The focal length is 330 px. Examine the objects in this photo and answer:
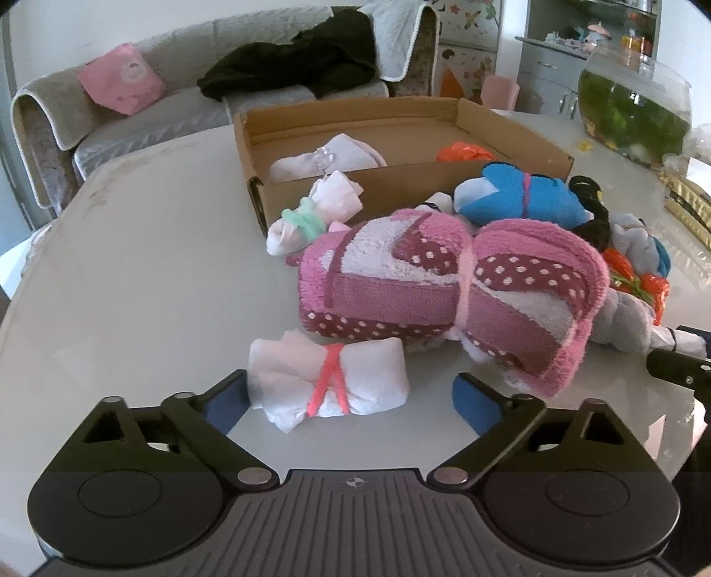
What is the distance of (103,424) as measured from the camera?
6.9cm

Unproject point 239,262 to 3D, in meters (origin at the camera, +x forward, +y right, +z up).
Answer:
(0.223, -0.080, 0.028)

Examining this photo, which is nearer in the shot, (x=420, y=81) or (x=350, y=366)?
(x=350, y=366)

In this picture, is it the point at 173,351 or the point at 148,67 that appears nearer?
the point at 173,351

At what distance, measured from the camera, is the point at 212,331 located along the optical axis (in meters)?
0.182

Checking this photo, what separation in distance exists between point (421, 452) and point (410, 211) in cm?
11.5

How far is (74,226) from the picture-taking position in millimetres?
274

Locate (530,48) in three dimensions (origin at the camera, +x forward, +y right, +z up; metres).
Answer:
(1.014, 0.797, 1.157)

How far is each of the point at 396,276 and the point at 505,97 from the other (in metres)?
1.486

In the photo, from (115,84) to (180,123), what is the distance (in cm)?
48.7

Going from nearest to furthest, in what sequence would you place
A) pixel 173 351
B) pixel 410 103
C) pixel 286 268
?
pixel 173 351
pixel 286 268
pixel 410 103

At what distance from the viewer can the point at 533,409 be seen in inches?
3.31

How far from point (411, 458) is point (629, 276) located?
0.619 feet

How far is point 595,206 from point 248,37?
160.1 centimetres

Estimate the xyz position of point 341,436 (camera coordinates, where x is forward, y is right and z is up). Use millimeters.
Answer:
(143, -6, -61)

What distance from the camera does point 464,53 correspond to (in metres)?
1.176

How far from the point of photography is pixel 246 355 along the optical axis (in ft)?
0.563

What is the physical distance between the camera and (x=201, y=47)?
1057mm

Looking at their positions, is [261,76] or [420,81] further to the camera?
[420,81]

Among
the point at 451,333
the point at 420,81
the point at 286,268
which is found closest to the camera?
the point at 451,333

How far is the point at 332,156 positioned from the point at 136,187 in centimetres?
26.8

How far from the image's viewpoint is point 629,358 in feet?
0.541

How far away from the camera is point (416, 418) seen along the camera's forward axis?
0.488 ft
